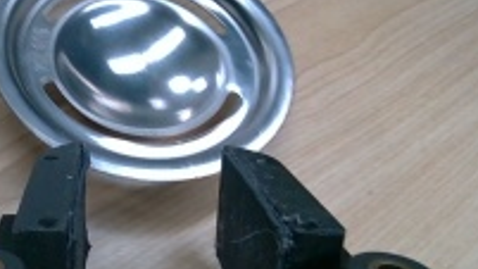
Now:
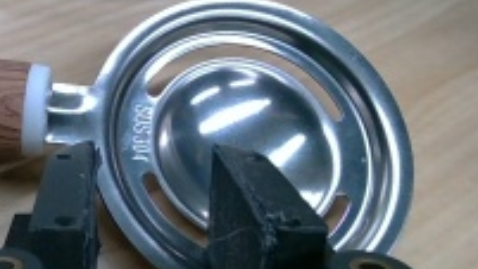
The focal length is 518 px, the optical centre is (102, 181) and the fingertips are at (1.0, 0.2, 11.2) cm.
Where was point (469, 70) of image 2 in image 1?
[419, 2]
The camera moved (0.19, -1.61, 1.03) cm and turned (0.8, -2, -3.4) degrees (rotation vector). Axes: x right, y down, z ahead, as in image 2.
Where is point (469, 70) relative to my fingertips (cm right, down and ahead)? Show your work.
In image 1: (419, 2)
Lens distortion: small
Corrected for the turn = (419, 2) rotated by (-0.8, 2, 3.4) degrees = (453, 26)
Disparity in y = 26 − 70 = -44 px
Pixels from centre = 26 − 181 = -155 px
Depth = (focal length × move down − pixels from centre × move ahead) / disparity = (518 × (-1.61) − (-155) × 1.03) / (-44) = (-833.98 − (-159.65)) / (-44) = -674.33 / (-44) = 15.3 cm
Right of the camera ≈ 11.0 cm
Down from the camera ≈ -3.3 cm
Offset = (right, down, depth) − fingertips = (11.0, -3.3, 15.3) − (1.0, 0.2, 11.2) = (10.0, -3.5, 4.1) cm
Between the fingers? no
